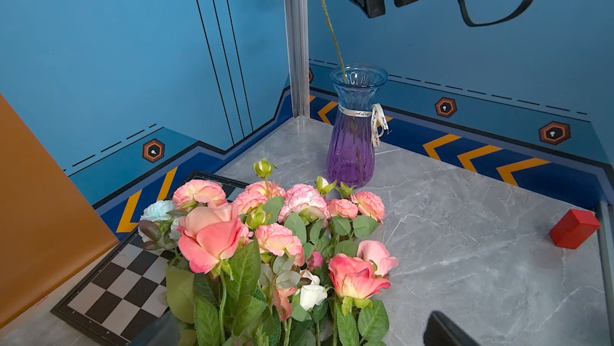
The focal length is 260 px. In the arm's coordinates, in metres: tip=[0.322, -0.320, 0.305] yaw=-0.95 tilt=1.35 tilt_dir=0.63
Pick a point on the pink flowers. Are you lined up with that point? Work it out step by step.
Pink flowers: at (282, 233)
Going straight down, the gripper lands: below the image
Error right in the image: about -0.033 m
Error up in the image: about 0.164 m
Image right, in the arm's axes = (cos(yaw), sin(yaw)) = (cos(-0.95), sin(-0.95)) = (0.582, -0.813)
Image up, in the arm's axes = (-sin(yaw), cos(yaw)) = (0.813, 0.582)
Move = error right * image right + error up * image up = -0.033 * (0.582, -0.813) + 0.164 * (0.813, 0.582) = (0.114, 0.122) m
Target = tip + move = (0.322, -0.320) + (0.114, 0.122) = (0.436, -0.198) m
Length of the move = sqrt(0.114^2 + 0.122^2) = 0.167 m
Lined up (within 0.02 m)? 0.167 >= 0.02, so no
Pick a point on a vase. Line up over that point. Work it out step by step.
Vase: at (352, 134)
Going straight down, the gripper lands: below the image
Error right in the image: about 0.088 m
Error up in the image: about 0.389 m
Image right, in the arm's axes = (cos(yaw), sin(yaw)) = (cos(-0.95), sin(-0.95)) = (0.582, -0.813)
Image up, in the arm's axes = (-sin(yaw), cos(yaw)) = (0.813, 0.582)
Move = error right * image right + error up * image up = 0.088 * (0.582, -0.813) + 0.389 * (0.813, 0.582) = (0.367, 0.155) m
Target = tip + move = (0.322, -0.320) + (0.367, 0.155) = (0.689, -0.165) m
Length of the move = sqrt(0.367^2 + 0.155^2) = 0.398 m
Lined up to begin with (within 0.02 m)? 0.398 >= 0.02, so no
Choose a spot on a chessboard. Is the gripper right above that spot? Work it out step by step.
Chessboard: at (123, 285)
Going straight down, the gripper lands: below the image
Error right in the image: about -0.282 m
Error up in the image: about 0.163 m
Image right, in the arm's axes = (cos(yaw), sin(yaw)) = (cos(-0.95), sin(-0.95)) = (0.582, -0.813)
Image up, in the arm's axes = (-sin(yaw), cos(yaw)) = (0.813, 0.582)
Move = error right * image right + error up * image up = -0.282 * (0.582, -0.813) + 0.163 * (0.813, 0.582) = (-0.032, 0.324) m
Target = tip + move = (0.322, -0.320) + (-0.032, 0.324) = (0.290, 0.004) m
Length of the move = sqrt((-0.032)^2 + 0.324^2) = 0.326 m
Lined up (within 0.02 m)? 0.326 >= 0.02, so no
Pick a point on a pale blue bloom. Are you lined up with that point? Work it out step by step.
Pale blue bloom: at (157, 210)
Going straight down, the gripper lands: below the image
Error right in the image: about -0.239 m
Error up in the image: about 0.245 m
Image right, in the arm's axes = (cos(yaw), sin(yaw)) = (cos(-0.95), sin(-0.95)) = (0.582, -0.813)
Image up, in the arm's axes = (-sin(yaw), cos(yaw)) = (0.813, 0.582)
Move = error right * image right + error up * image up = -0.239 * (0.582, -0.813) + 0.245 * (0.813, 0.582) = (0.060, 0.337) m
Target = tip + move = (0.322, -0.320) + (0.060, 0.337) = (0.382, 0.017) m
Length of the move = sqrt(0.060^2 + 0.337^2) = 0.342 m
Lined up (within 0.02 m)? 0.342 >= 0.02, so no
